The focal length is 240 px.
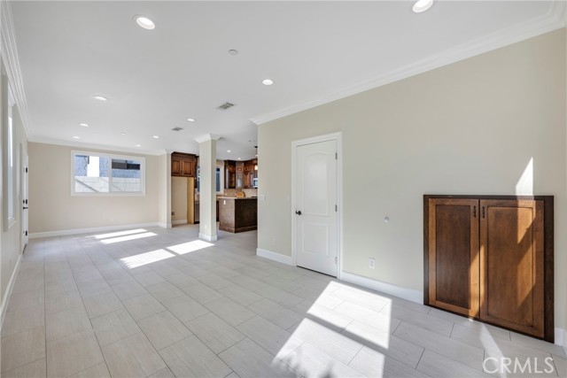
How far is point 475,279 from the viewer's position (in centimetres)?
236

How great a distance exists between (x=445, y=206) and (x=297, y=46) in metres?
2.29

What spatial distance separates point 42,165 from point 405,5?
8.71m

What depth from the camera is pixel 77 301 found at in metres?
2.78

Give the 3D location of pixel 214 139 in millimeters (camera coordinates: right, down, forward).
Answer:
(-1755, -1268, 6062)

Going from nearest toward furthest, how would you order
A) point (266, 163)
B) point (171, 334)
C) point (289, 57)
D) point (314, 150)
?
1. point (171, 334)
2. point (289, 57)
3. point (314, 150)
4. point (266, 163)

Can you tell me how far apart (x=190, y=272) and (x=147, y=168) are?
598cm

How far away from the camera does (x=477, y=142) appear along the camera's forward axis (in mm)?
2387

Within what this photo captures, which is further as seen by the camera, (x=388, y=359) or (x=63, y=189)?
(x=63, y=189)

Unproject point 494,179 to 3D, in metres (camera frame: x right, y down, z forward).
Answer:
(2.05, -0.09, 2.30)

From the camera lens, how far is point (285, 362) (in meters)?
1.79

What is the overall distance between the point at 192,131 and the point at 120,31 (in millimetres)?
3583

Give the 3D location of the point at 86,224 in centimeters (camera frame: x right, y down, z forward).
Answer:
(-586, 105, 705)

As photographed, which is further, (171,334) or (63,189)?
(63,189)

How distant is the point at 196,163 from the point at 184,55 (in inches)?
278

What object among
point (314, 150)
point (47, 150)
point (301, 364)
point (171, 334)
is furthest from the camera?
point (47, 150)

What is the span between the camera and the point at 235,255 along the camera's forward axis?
15.5ft

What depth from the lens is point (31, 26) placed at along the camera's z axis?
2.06 metres

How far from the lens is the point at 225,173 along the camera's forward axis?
10.6 m

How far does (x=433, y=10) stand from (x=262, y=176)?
11.2ft

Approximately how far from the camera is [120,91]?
3.40 metres

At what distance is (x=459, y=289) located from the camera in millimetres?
2449

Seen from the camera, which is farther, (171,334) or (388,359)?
(171,334)
